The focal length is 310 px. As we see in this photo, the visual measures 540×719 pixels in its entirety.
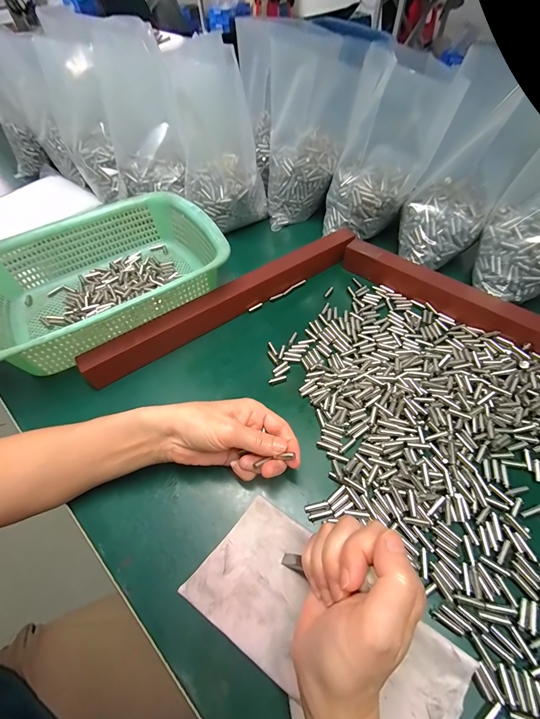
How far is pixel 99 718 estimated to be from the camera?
0.29m

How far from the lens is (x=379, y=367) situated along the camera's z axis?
344 millimetres

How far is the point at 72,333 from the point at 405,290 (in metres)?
0.40

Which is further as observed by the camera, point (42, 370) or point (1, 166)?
point (1, 166)

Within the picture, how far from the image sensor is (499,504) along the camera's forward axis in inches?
10.27

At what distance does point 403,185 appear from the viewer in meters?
0.43

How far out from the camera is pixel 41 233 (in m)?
0.42

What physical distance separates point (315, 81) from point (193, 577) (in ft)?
1.83

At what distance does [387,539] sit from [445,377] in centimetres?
21.9

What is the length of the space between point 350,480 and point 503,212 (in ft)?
1.20

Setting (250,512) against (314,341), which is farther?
(314,341)

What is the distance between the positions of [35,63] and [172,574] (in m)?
0.79

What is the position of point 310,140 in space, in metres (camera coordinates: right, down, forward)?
(0.062, -0.339, 0.474)

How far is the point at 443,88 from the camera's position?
34.7cm

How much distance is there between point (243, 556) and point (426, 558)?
14.6 centimetres

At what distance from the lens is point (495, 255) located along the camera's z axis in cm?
37.0

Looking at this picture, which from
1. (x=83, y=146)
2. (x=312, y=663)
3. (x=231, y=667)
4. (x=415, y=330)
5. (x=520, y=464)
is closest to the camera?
(x=312, y=663)

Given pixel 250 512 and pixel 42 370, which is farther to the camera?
pixel 42 370

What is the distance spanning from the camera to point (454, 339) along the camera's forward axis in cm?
36.7

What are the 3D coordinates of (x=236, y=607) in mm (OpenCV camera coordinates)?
(-25, 187, 231)

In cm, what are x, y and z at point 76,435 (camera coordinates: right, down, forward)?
(-16.4, 6.4, 25.9)

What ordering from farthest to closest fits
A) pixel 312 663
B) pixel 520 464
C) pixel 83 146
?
1. pixel 83 146
2. pixel 520 464
3. pixel 312 663

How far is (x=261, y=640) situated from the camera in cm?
21.8
